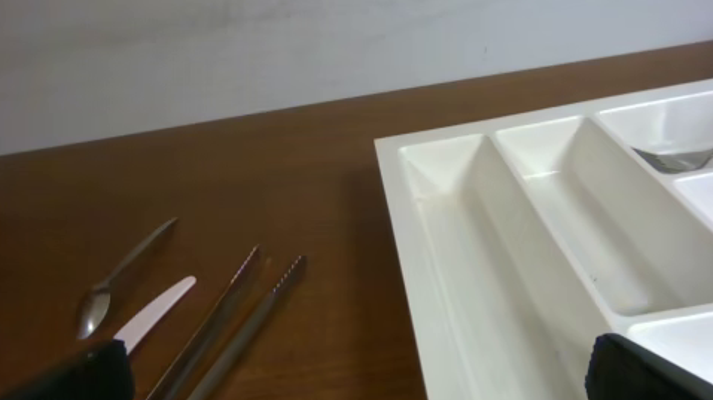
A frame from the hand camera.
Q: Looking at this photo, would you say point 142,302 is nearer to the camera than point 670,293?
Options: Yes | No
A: No
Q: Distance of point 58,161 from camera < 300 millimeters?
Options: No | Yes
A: No
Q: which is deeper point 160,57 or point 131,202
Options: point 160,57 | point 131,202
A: point 160,57
